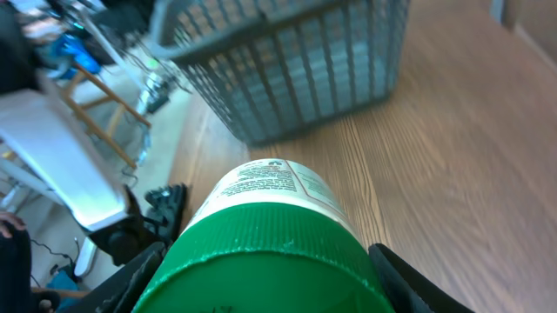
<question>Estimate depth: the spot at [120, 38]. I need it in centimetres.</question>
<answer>302.8 cm</answer>
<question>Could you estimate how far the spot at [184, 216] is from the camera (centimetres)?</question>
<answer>54.7 cm</answer>
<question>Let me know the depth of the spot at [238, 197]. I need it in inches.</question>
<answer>3.7 in</answer>
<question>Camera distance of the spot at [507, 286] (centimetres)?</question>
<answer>33.9 cm</answer>
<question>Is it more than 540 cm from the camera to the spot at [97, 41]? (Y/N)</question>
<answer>N</answer>
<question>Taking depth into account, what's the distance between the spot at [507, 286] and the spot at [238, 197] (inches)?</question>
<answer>16.1 in</answer>
